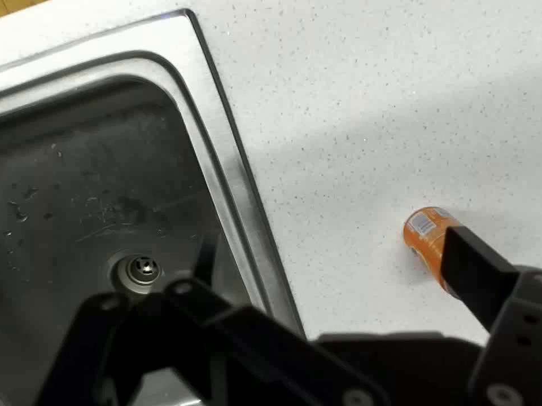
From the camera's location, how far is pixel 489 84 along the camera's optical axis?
0.426 m

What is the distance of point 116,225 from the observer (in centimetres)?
57.2

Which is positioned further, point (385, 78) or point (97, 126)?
point (97, 126)

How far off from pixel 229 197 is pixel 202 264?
1.019 feet

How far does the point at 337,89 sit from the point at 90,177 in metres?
0.341

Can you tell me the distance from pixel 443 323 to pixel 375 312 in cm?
8.9

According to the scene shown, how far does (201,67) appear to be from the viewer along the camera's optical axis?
0.391 meters

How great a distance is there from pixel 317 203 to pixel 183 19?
22.9 cm

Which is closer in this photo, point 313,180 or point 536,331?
point 536,331

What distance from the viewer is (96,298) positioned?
0.106 metres

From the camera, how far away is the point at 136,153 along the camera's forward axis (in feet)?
1.734

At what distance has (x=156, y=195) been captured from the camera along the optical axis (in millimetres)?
553

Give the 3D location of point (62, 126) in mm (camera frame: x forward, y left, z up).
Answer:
(509, 261, 96)

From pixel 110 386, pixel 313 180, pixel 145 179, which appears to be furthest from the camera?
pixel 145 179

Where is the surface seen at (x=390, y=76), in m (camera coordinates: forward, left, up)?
(0.417, -0.119, 0.125)

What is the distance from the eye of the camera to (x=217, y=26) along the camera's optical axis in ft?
1.277

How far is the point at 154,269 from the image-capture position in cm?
62.1

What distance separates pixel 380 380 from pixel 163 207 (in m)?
0.505

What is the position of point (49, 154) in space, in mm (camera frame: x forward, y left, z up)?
(526, 287, 63)

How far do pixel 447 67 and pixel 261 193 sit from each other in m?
0.225

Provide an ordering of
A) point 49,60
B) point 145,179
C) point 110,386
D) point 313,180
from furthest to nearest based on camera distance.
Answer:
1. point 145,179
2. point 313,180
3. point 49,60
4. point 110,386

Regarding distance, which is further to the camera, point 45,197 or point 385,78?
point 45,197

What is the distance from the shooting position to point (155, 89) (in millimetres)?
410
